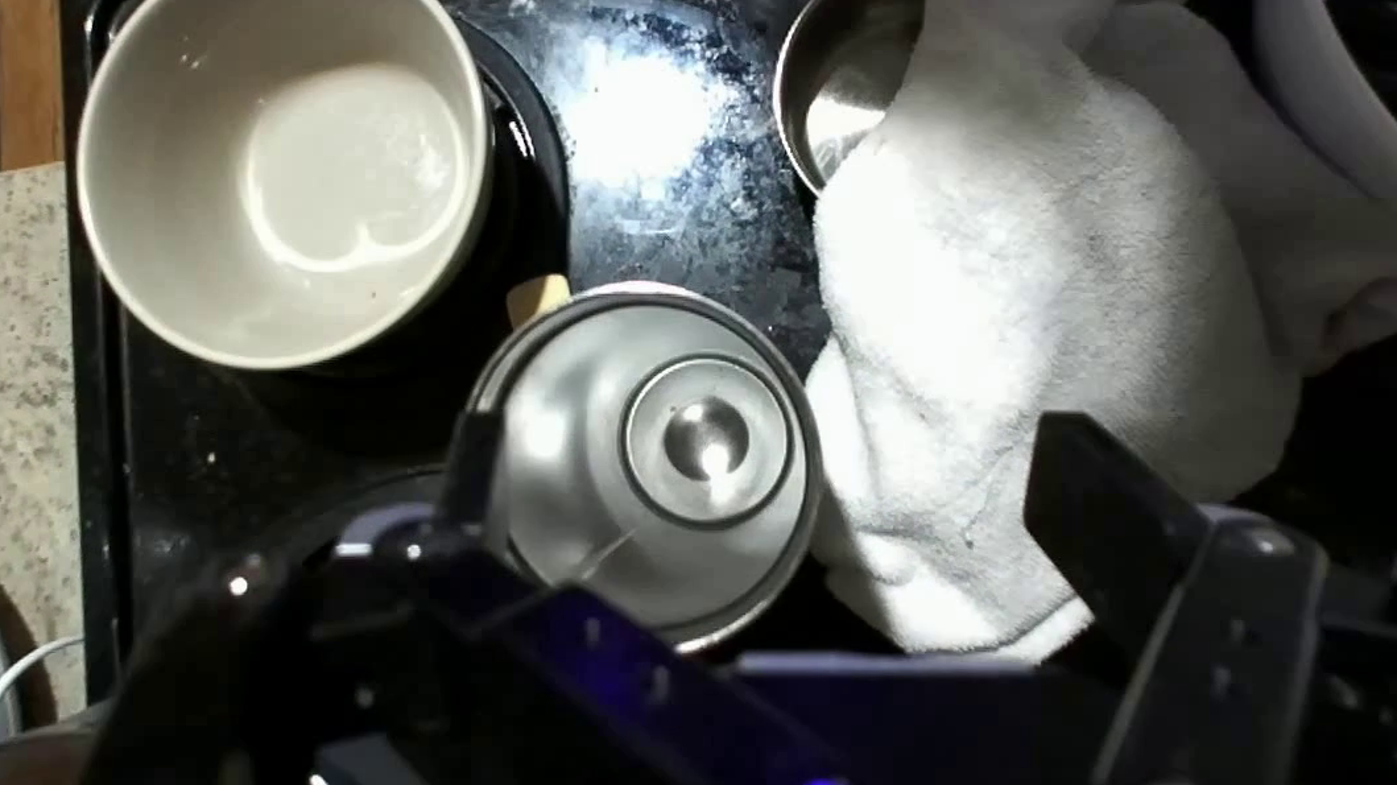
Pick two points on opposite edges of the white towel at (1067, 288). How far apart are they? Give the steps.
Real size ≈ 17.0 cm
Edges: (901, 87), (1238, 494)
Size in the image = sqrt((1238 - 901)^2 + (494 - 87)^2) = 528 px
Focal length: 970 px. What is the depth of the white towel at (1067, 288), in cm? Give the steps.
Depth = focal length * real size / size in the image = 970 * 17.0 / 528 = 31.2 cm
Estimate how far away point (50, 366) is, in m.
0.492
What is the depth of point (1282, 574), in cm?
10.8
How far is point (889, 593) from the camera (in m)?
0.354
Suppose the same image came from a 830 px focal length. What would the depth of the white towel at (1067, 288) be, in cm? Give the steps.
Depth = focal length * real size / size in the image = 830 * 17.0 / 528 = 26.7 cm
